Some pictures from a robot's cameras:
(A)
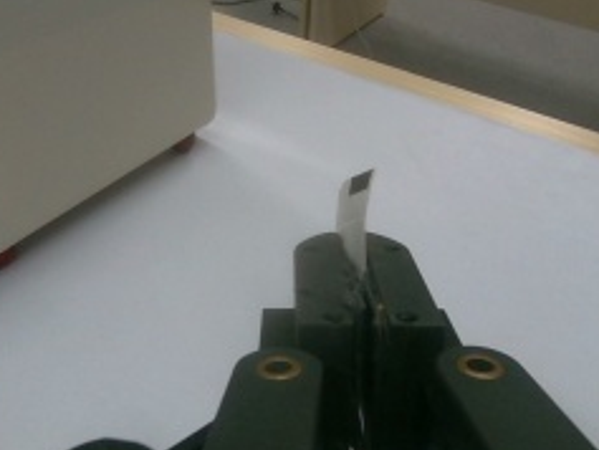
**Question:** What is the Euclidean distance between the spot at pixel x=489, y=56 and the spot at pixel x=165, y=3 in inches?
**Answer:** approx. 69.9 in

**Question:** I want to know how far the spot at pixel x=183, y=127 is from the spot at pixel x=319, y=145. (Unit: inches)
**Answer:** approx. 3.4 in

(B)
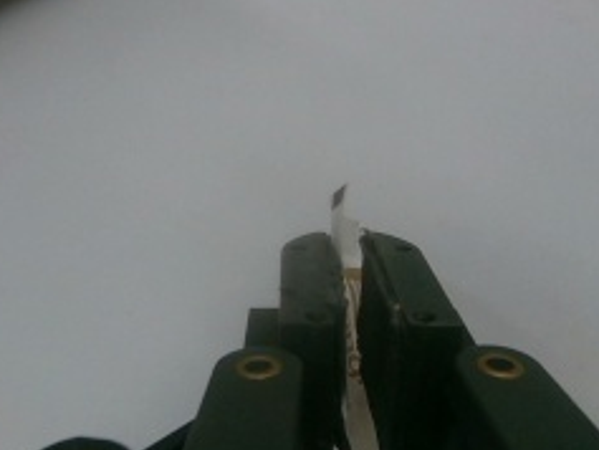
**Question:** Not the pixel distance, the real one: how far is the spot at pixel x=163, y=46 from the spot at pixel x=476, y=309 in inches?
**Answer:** approx. 5.9 in

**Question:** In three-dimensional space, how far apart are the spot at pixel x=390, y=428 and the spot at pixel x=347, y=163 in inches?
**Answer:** approx. 4.5 in

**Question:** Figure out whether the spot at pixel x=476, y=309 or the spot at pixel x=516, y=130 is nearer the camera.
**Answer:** the spot at pixel x=476, y=309

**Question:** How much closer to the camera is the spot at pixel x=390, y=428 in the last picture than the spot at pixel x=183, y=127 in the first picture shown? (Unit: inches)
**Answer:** 9.1 in

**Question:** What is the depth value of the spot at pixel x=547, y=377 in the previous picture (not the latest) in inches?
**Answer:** approx. 9.1 in

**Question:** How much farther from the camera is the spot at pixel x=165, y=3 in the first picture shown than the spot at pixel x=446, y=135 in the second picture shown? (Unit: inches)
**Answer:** 2.5 in

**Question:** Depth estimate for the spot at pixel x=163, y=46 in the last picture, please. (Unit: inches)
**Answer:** approx. 8.4 in

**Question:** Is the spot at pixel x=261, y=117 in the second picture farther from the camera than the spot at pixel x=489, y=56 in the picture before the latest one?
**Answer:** nope

